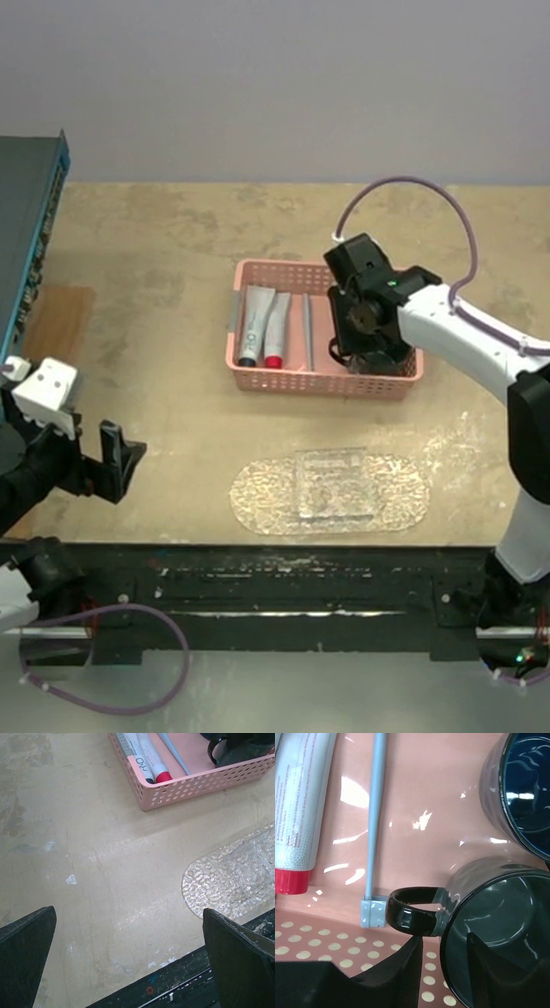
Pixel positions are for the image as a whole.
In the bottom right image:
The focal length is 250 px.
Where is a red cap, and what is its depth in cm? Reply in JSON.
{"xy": [288, 881], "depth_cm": 18.1}
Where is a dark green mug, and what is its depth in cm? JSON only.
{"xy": [523, 927], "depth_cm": 19.3}
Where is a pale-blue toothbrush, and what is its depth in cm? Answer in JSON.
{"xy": [375, 819], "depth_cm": 19.3}
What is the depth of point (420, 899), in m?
0.165
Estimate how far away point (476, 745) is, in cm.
19.1
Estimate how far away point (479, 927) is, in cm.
19.1
